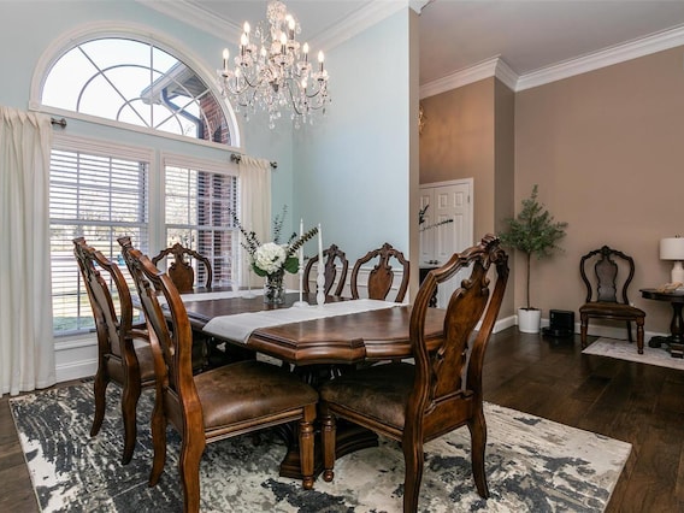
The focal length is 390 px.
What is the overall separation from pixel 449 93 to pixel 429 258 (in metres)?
2.37

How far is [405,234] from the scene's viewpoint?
3.49m

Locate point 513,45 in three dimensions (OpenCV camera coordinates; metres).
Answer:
(2.05, -2.52, 4.57)

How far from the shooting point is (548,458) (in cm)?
200

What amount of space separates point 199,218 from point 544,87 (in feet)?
16.0

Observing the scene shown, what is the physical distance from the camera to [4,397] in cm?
284

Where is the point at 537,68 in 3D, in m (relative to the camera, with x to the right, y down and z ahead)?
(2.64, -2.54, 5.17)

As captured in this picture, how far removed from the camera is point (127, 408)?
1.90 meters

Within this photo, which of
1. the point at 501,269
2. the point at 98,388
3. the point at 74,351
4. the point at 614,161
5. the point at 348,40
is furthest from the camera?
the point at 614,161

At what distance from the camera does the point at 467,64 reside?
503 centimetres

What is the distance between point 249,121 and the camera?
14.6ft

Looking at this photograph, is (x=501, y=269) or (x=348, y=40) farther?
(x=348, y=40)

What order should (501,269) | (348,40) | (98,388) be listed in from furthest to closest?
1. (348,40)
2. (98,388)
3. (501,269)

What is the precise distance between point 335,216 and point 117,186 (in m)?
2.09

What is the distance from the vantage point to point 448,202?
216 inches

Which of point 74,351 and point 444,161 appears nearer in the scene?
point 74,351

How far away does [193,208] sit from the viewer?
4.03 metres

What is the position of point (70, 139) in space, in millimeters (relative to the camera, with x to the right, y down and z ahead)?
(-2240, -969, 3217)

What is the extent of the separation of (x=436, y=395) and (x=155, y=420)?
1.19m

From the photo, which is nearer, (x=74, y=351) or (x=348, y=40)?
(x=74, y=351)

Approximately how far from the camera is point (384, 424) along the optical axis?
4.97 ft

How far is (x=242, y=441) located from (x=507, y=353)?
303 cm

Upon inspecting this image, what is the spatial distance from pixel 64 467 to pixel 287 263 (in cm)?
153
